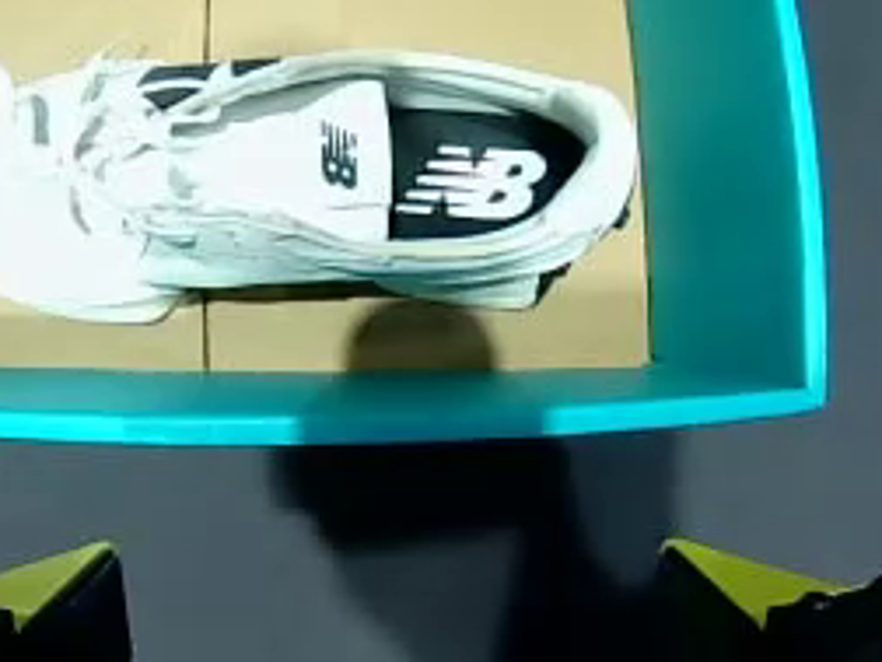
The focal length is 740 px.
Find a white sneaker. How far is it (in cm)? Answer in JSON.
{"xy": [113, 187], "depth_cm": 23.8}
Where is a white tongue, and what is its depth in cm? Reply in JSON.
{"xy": [299, 152], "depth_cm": 24.0}
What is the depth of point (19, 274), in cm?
26.8
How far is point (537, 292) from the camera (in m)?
0.293
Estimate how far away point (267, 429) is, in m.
0.200
